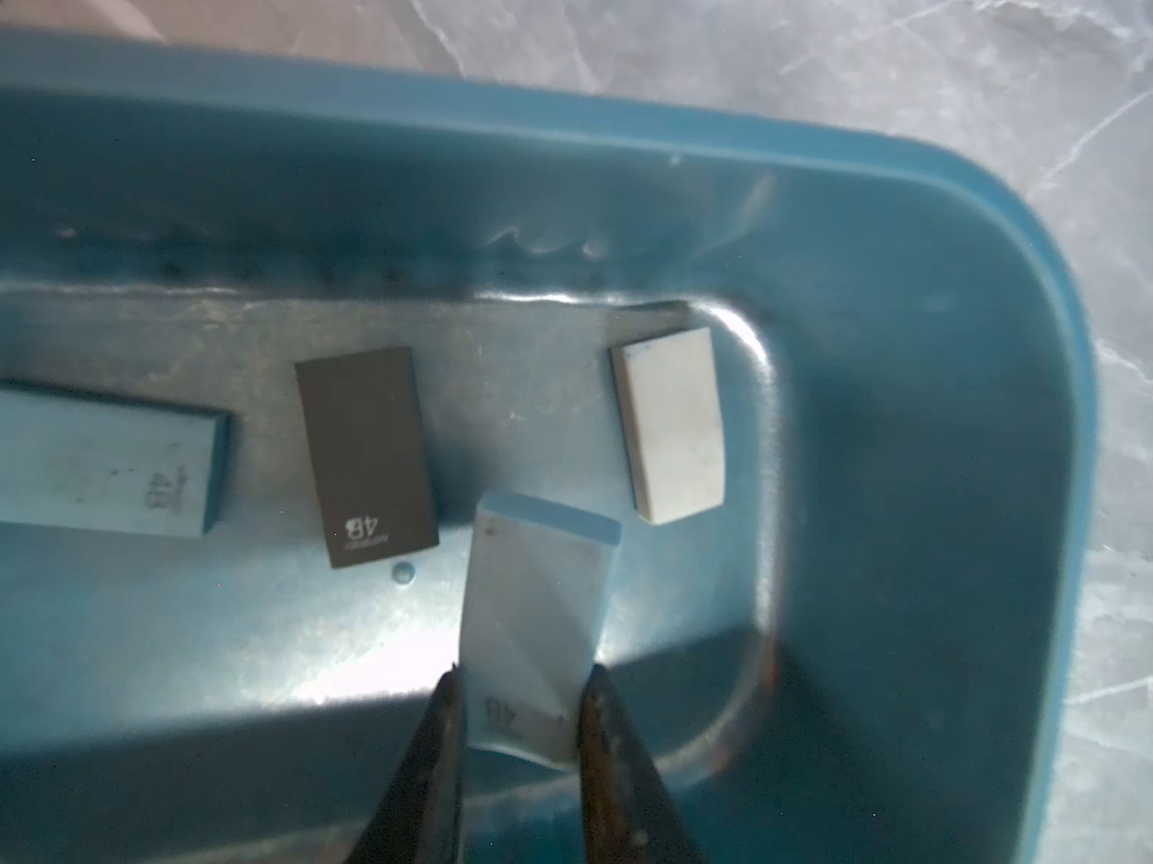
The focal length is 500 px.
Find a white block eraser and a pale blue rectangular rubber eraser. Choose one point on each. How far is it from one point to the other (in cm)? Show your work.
White block eraser: at (667, 387), depth: about 12.6 cm
Pale blue rectangular rubber eraser: at (70, 461), depth: about 9.8 cm
Offset across the image: about 12.6 cm
Depth offset = 12.6 - 9.8 = 2.8 cm
Straight-line distance = sqrt(offset across the image^2 + depth offset^2) = sqrt(12.6^2 + 2.8^2) = 12.9 cm
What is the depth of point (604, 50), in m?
0.125
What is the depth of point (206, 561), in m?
0.114
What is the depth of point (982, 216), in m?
0.077
